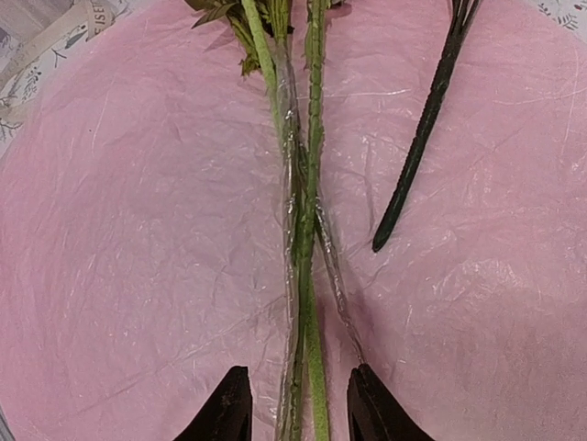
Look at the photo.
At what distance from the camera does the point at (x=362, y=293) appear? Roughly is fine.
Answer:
14cm
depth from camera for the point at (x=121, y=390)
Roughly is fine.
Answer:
15cm
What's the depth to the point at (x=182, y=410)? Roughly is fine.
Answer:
14cm
